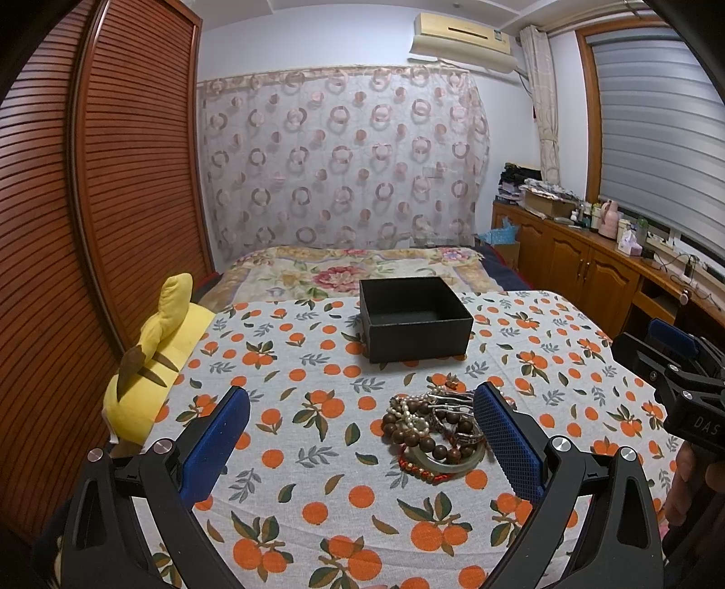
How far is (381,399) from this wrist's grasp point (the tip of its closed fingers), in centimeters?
17.1

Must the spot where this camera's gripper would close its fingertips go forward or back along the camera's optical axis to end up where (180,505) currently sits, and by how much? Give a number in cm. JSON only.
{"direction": "back", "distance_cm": 9.0}

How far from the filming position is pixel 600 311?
1096 millimetres

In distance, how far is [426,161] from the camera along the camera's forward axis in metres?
1.94

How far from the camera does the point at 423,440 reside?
215mm

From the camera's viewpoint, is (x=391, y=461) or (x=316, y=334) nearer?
(x=391, y=461)

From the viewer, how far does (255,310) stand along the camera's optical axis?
456mm

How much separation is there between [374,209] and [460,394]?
2.05 m

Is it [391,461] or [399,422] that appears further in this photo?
[399,422]

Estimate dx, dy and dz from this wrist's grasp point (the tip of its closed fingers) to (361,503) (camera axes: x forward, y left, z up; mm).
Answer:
(55, 0, -123)

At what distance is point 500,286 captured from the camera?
1149 millimetres

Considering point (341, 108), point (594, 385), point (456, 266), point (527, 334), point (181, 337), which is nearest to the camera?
point (594, 385)

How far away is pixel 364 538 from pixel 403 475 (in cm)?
6.8

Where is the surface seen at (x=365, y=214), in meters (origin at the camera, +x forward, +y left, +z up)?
(2.134, -0.027, 0.750)

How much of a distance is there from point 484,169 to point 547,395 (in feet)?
7.50

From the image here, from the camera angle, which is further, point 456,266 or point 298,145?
point 298,145

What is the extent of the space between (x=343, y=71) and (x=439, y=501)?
2.39 m

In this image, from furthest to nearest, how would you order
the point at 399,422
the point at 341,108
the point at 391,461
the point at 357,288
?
1. the point at 341,108
2. the point at 357,288
3. the point at 399,422
4. the point at 391,461

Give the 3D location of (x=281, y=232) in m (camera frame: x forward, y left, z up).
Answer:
(2.129, 0.653, 0.618)

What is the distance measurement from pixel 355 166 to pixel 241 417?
7.089 ft

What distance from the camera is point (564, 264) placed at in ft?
4.50

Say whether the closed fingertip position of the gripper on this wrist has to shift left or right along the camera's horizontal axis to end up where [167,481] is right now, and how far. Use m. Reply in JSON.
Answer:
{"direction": "left", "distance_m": 0.048}

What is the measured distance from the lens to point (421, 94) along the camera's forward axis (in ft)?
5.45

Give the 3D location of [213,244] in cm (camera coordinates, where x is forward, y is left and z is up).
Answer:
(210.4, 127.5, 54.7)

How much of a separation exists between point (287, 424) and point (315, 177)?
6.729 feet

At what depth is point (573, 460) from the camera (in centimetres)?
5.1

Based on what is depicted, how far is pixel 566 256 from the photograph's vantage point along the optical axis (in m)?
1.35
